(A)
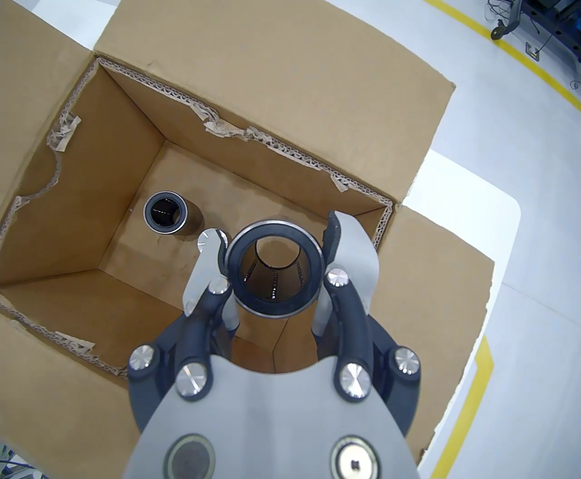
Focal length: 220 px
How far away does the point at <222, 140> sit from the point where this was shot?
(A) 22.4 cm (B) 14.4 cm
A
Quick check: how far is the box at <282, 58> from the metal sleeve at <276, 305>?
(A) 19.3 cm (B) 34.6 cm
A
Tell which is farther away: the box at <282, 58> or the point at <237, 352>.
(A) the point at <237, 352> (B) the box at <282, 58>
A
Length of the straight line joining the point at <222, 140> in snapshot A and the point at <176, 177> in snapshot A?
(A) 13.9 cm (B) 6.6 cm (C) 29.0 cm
A
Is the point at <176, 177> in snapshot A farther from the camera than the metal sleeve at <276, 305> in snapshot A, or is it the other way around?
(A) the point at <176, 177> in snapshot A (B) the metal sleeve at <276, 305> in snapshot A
A
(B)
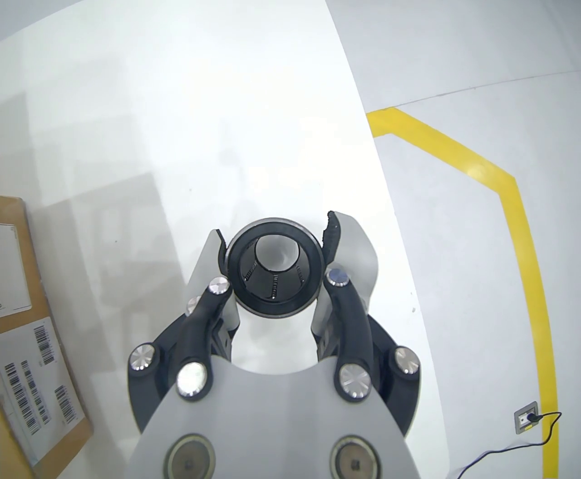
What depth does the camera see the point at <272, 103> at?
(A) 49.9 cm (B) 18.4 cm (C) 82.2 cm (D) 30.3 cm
B
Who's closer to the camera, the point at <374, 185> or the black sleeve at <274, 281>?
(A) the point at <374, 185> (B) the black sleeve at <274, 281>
B
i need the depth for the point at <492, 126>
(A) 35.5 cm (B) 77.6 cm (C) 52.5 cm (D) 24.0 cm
B
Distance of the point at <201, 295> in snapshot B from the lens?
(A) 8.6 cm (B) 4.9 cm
A
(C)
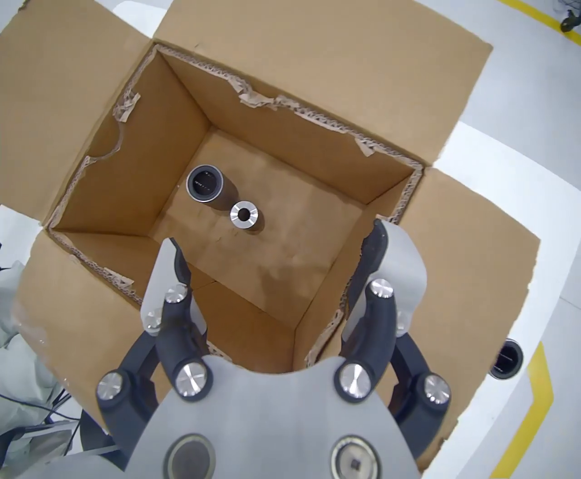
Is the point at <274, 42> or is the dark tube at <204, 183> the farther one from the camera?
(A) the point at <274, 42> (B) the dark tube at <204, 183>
B
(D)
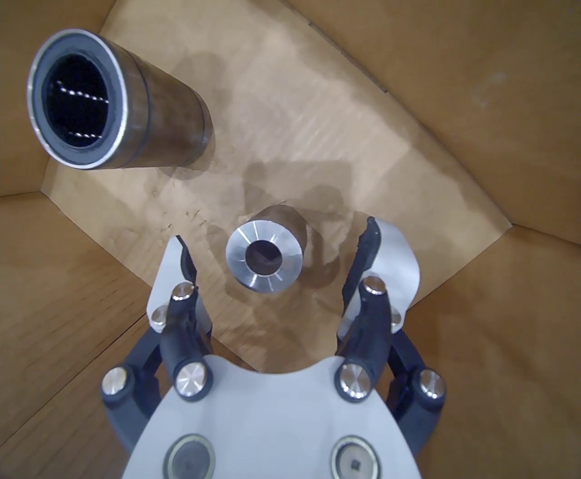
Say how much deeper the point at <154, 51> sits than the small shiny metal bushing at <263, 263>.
2.0 cm.
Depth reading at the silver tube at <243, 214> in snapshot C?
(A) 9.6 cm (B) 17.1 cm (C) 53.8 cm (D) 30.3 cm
D
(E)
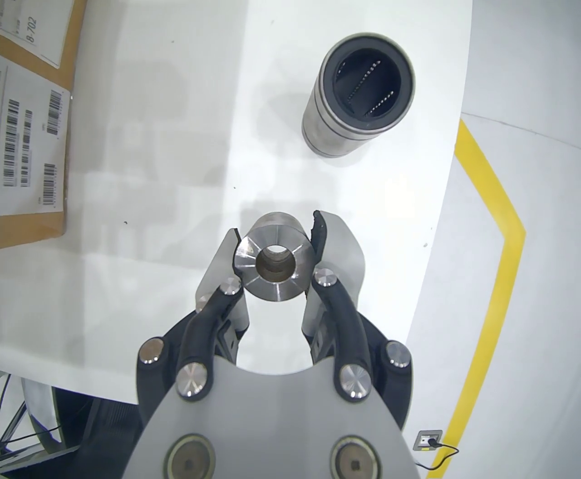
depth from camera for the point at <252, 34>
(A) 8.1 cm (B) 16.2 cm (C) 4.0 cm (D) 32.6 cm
B
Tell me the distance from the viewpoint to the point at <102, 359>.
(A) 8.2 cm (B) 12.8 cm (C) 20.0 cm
C
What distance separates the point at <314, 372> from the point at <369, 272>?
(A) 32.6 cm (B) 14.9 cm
B
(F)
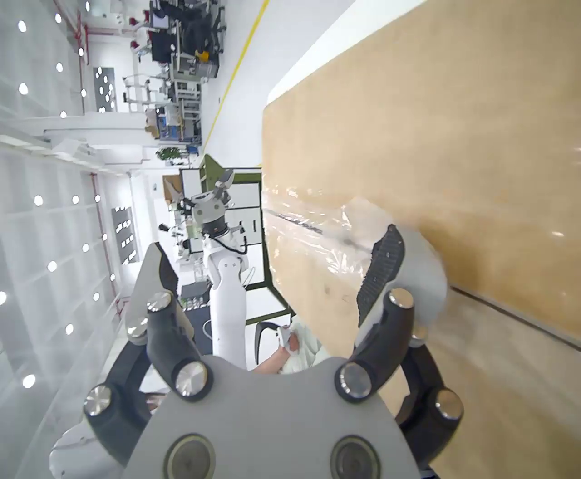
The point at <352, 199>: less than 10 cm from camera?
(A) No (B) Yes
A
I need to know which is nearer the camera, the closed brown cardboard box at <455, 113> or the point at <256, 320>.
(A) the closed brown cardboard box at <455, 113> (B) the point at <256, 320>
A
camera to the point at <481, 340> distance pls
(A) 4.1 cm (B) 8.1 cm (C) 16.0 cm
B
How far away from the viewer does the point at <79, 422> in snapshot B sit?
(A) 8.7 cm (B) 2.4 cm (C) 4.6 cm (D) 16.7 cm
D
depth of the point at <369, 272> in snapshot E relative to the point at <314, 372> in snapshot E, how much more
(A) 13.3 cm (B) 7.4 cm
A
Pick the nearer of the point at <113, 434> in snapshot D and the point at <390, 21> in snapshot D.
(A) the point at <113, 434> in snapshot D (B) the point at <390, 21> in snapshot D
B
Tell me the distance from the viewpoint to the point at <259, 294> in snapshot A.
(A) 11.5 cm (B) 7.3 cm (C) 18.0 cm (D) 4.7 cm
A
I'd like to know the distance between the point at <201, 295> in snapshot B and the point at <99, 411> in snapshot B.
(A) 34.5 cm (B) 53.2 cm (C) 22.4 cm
C
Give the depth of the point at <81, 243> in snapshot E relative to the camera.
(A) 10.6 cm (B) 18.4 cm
B
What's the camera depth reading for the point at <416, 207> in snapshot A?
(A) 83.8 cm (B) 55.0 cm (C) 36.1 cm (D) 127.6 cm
C
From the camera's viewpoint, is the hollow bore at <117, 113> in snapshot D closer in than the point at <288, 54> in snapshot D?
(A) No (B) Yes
B
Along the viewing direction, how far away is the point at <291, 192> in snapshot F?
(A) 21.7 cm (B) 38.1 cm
A
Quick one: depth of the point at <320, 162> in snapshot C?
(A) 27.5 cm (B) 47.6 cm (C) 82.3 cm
A
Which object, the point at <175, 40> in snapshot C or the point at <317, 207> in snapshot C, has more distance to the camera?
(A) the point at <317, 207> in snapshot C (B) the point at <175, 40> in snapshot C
A
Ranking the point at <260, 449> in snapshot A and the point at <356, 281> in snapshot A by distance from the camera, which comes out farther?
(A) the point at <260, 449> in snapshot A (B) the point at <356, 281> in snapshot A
B
